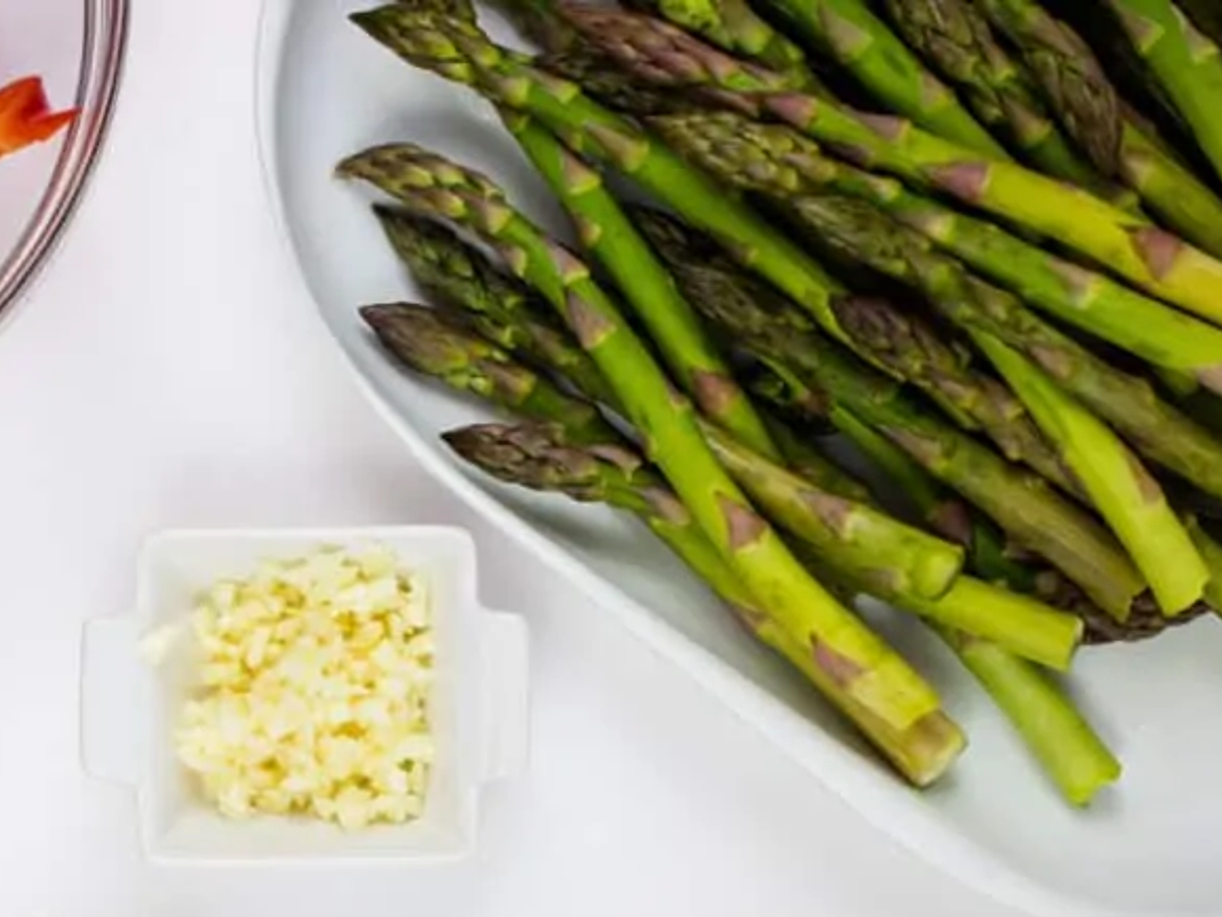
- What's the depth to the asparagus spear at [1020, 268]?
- 61.1 cm.
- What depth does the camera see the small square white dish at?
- 64.7 cm.
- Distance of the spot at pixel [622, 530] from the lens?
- 66.0 cm.
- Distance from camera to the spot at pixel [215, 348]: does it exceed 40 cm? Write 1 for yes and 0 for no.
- 1
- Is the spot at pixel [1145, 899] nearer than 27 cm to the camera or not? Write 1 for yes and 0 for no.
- 0
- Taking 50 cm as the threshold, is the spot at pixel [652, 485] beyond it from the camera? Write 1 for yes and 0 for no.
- 1
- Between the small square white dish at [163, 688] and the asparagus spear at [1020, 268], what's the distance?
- 17.0 cm.
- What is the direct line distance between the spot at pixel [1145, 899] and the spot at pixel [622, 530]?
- 11.7 cm.
